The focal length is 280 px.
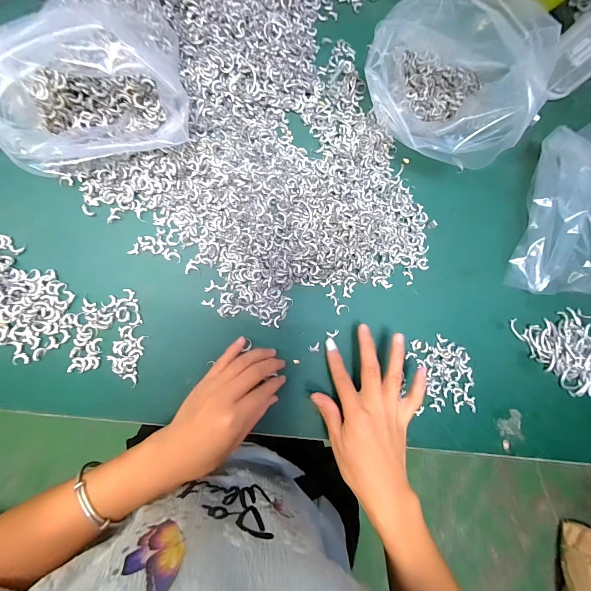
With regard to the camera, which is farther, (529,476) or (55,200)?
(529,476)

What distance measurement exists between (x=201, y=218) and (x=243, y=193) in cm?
5.5

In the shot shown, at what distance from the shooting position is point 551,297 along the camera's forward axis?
0.374 meters

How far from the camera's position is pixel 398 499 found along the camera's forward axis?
0.877ft

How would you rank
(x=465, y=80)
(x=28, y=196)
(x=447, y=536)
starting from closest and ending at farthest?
1. (x=28, y=196)
2. (x=465, y=80)
3. (x=447, y=536)

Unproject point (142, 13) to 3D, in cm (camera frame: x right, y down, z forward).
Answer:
(-15.7, -29.0, 27.5)

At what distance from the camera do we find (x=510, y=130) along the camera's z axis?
26.7cm

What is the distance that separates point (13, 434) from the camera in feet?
2.848

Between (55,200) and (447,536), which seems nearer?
(55,200)

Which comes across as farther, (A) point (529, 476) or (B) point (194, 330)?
(A) point (529, 476)

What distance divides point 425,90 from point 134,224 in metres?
0.384

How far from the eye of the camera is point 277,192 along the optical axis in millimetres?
321

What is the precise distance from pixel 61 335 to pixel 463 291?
45.5 centimetres

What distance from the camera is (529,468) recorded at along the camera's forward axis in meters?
1.167

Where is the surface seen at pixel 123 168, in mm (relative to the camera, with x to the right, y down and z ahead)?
(-187, -138, 294)

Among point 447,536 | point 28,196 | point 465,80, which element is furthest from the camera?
point 447,536

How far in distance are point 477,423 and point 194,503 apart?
0.313m

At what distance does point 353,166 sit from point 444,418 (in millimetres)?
313

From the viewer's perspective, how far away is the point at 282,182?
321 millimetres

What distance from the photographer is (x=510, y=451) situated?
0.343 meters

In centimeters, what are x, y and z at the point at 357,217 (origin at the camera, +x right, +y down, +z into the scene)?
(7.1, -9.3, 33.0)

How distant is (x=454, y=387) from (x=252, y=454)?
0.879 ft

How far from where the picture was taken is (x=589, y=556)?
1.043m
